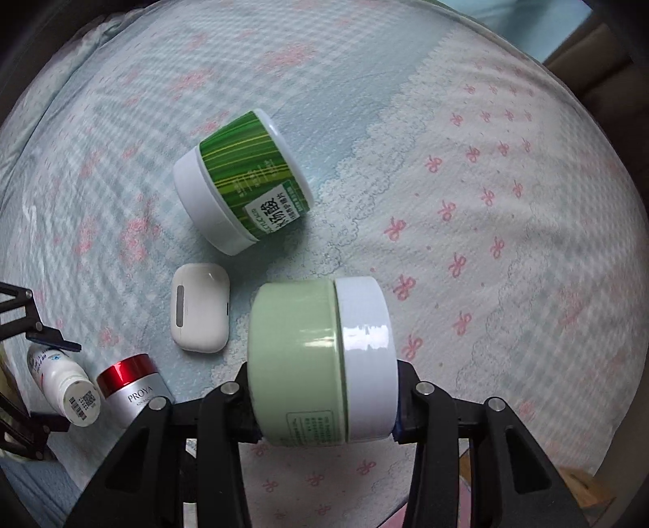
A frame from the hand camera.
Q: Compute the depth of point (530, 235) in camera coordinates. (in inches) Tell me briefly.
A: Looks like 5.7 inches.
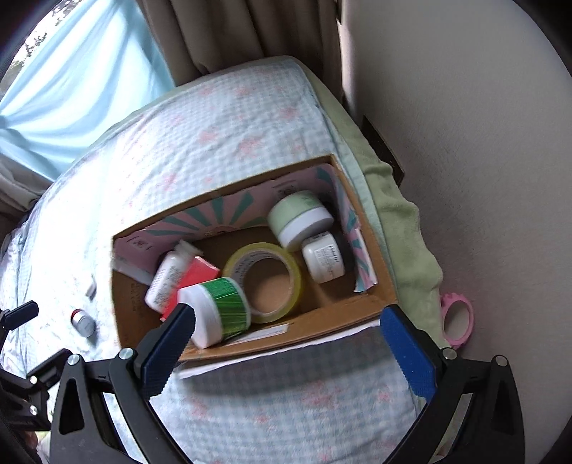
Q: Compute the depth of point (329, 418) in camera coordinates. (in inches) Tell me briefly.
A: Looks like 8.4 inches.
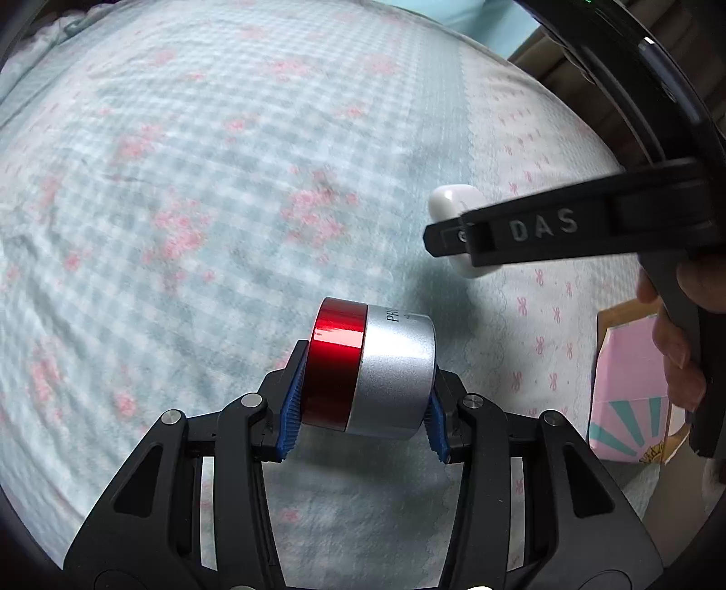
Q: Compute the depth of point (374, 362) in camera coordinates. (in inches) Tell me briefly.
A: Looks like 3.4 inches.
